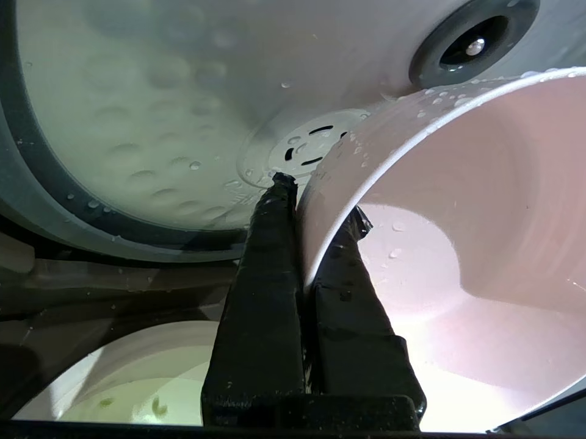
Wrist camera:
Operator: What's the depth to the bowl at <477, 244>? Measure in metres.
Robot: 0.183 metres
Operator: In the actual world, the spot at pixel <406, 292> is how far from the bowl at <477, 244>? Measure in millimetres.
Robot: 37 millimetres
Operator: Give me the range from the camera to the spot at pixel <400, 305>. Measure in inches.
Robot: 7.4 inches
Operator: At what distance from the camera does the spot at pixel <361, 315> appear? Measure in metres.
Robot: 0.087 metres
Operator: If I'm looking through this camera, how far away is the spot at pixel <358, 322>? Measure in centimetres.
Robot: 8.5 centimetres
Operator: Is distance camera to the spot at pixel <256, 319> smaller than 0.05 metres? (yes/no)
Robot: no
